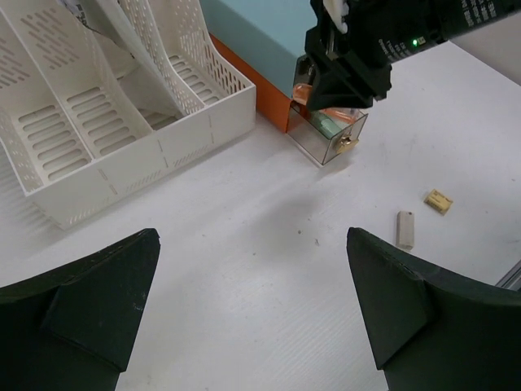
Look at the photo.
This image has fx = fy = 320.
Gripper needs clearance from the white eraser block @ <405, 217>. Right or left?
Left.
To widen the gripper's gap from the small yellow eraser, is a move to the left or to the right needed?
Left.
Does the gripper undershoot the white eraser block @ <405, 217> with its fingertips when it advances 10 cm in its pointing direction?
Yes.
